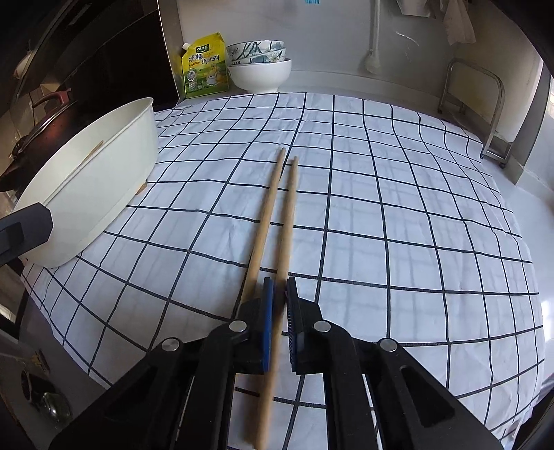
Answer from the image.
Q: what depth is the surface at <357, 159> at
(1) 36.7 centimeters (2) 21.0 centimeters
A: 2
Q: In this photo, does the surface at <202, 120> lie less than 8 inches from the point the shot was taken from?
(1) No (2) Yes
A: 1
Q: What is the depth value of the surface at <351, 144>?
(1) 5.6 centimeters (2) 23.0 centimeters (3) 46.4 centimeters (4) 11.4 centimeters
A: 2
